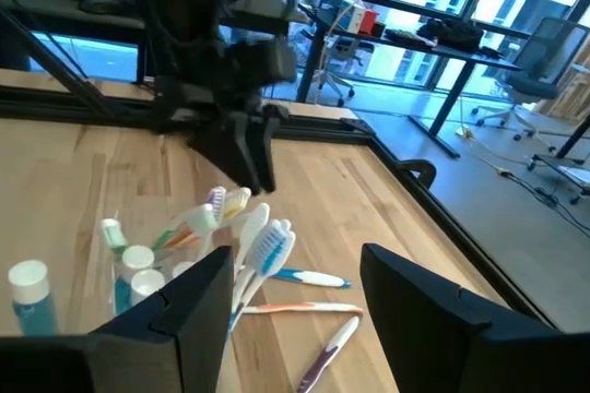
Relative to the camera, the toothbrush at column 345, row 332 sits at a depth of 0.35 m.
At its longest, the white lid at column 27, row 274 measures roughly 0.03 m.
The white lid at column 27, row 274 is at a depth of 0.23 m.
